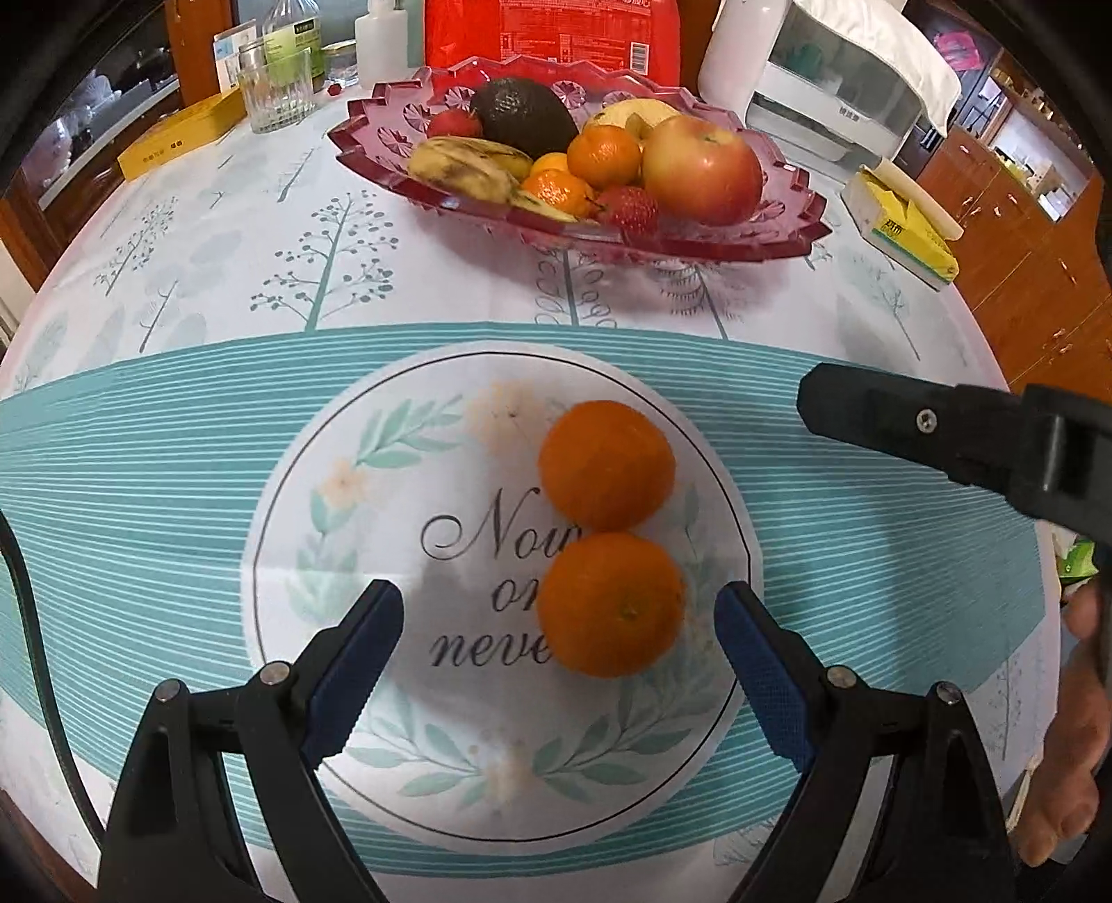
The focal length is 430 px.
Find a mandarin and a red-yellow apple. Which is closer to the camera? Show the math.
Mandarin: at (611, 594), depth ~ 11.3 cm
Red-yellow apple: at (700, 171), depth ~ 16.3 cm
Depths: 11.3 < 16.3
Closer: mandarin
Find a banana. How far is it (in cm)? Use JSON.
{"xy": [445, 164], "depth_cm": 12.8}
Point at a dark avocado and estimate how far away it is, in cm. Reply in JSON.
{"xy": [519, 114], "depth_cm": 19.3}
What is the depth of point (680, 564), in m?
0.156
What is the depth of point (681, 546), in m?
0.159
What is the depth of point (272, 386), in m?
0.160
